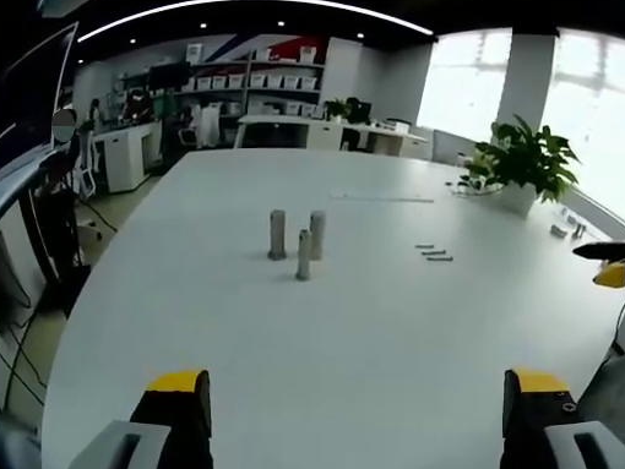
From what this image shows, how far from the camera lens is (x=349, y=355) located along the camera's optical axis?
22.1 centimetres

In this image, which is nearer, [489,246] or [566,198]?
[489,246]

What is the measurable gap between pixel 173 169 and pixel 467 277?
33.58 inches

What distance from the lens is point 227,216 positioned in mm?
462

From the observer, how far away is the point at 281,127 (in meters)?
4.09

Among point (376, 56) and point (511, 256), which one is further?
point (376, 56)

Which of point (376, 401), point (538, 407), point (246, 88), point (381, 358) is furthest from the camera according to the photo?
point (246, 88)

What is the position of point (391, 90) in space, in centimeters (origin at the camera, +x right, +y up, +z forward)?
(152.4, 309.4, 467.3)

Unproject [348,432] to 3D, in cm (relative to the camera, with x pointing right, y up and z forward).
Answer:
(2.2, -15.0, 15.3)

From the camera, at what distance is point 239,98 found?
4.63 metres

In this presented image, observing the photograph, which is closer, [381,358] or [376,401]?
[376,401]

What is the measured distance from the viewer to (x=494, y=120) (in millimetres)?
2378

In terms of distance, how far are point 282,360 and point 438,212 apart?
1.724ft

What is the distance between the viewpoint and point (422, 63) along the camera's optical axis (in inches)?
143.67

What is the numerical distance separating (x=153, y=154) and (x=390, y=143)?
135.19 inches

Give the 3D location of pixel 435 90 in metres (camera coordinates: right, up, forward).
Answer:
(1.875, 2.430, 3.405)

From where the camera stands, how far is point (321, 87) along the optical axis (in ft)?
15.83

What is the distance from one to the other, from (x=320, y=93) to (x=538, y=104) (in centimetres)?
419.0

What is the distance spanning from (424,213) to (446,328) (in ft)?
1.20

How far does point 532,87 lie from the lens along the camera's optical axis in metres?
1.66

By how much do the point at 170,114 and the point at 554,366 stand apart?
4382 mm

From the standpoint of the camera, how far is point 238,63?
431.1 cm

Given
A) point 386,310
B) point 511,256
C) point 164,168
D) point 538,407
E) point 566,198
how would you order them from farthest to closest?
point 164,168, point 566,198, point 511,256, point 386,310, point 538,407
